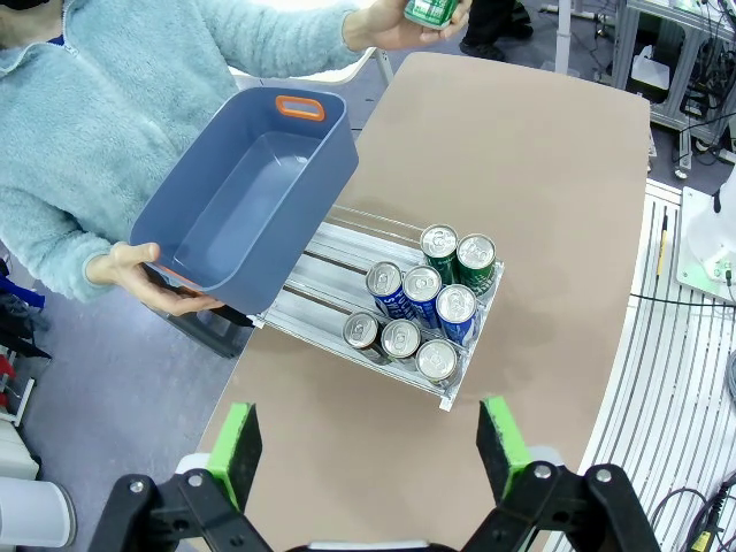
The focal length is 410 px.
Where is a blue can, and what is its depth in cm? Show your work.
Pixel: (384, 286)
Endpoints: (375, 297), (402, 288)
Size in the image = sqrt((402 - 375)**2 + (297 - 288)**2) = 28 px
Real size ~ 3.8 cm
Depth = focal length * real size / size in the image = 410 * 3.8 / 28 = 55.6 cm
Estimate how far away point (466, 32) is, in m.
2.084
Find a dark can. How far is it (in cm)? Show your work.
Pixel: (422, 282)
Endpoints: (407, 297), (436, 297)
Size in the image = 436 - 407 = 29 px
Real size ~ 3.7 cm
Depth = focal length * real size / size in the image = 410 * 3.7 / 29 = 52.3 cm
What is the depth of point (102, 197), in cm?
54.0
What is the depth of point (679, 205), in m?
0.748
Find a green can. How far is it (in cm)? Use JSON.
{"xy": [476, 250], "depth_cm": 53.4}
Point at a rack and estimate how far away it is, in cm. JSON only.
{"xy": [326, 290], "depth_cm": 72.2}
